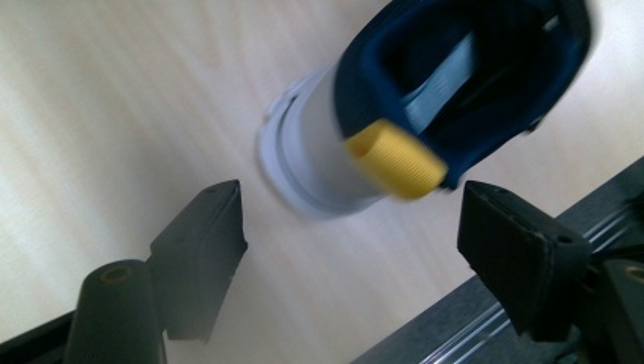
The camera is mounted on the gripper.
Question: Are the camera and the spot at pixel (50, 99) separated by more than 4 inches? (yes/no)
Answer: yes

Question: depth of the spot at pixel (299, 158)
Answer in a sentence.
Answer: The depth of the spot at pixel (299, 158) is 6.0 inches.

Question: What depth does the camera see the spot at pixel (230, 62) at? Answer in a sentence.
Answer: The distance from the camera to the spot at pixel (230, 62) comes out to 7.2 inches.

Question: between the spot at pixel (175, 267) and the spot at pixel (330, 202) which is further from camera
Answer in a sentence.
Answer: Of the spot at pixel (175, 267) and the spot at pixel (330, 202), the one sitting further away is the spot at pixel (330, 202).

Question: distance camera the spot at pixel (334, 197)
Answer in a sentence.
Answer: The camera is separated from the spot at pixel (334, 197) by 6.2 inches.

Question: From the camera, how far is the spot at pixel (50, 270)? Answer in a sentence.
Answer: From where the picture was taken, the spot at pixel (50, 270) is about 6.7 inches away.

